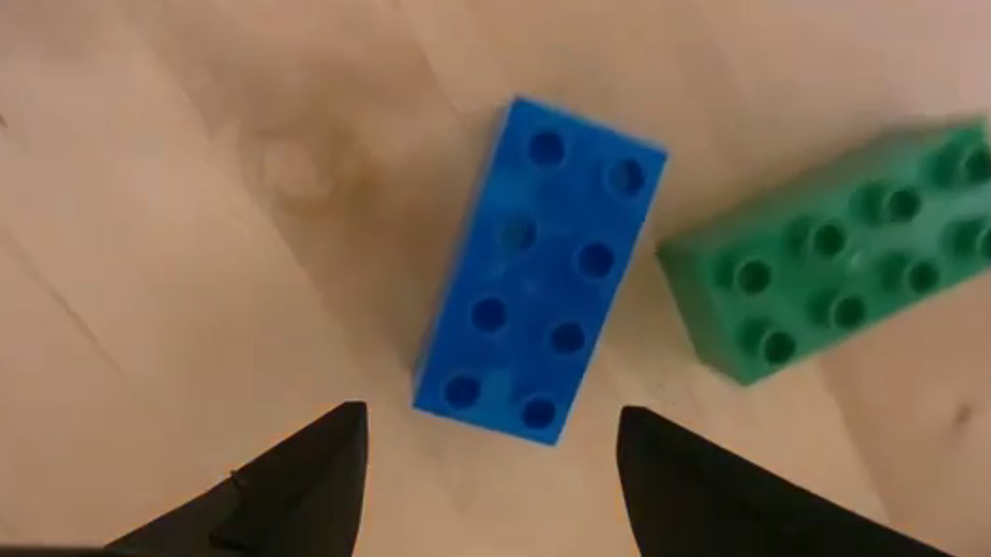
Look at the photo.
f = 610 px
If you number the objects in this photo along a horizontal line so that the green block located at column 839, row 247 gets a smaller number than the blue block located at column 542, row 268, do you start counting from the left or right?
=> Right.
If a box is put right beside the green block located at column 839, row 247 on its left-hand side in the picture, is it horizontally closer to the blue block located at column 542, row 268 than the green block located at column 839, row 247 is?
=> Yes.
